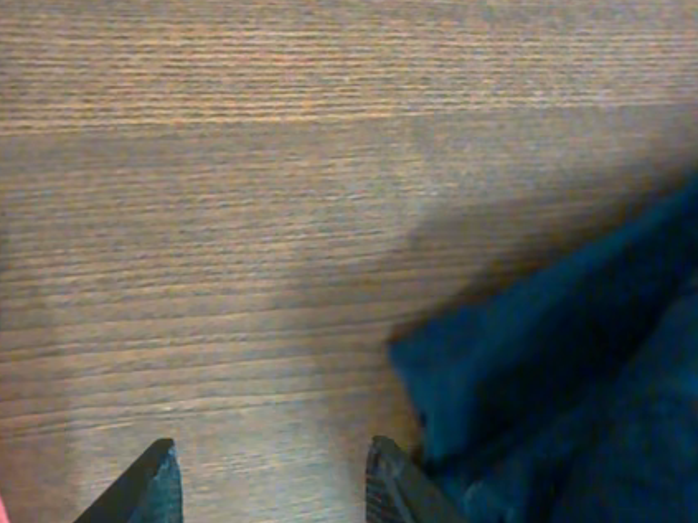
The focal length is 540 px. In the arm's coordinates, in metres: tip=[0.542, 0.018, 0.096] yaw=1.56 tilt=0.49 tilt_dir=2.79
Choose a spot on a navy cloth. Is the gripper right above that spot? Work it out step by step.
Navy cloth: at (560, 355)
Going straight down, the gripper lands at: (224, 368)
Gap right in the picture ≈ 0.132 m
Gap up in the picture ≈ 0.004 m
Picture right, in the arm's axes = (cos(yaw), sin(yaw)) = (cos(1.56), sin(1.56)) = (0.011, 1.000)
Picture up, in the arm's axes = (-sin(yaw), cos(yaw)) = (-1.000, 0.011)
Move = gap right × picture right + gap up × picture up = 0.132 × (0.011, 1.000) + 0.004 × (-1.000, 0.011) = (-0.003, 0.132) m
Target = tip + move = (0.542, 0.018) + (-0.003, 0.132) = (0.539, 0.150) m
Distance to move = √((-0.003)² + 0.132²) = 0.132 m
Lined up (within 0.02 m)? 0.132 ≥ 0.02, so no
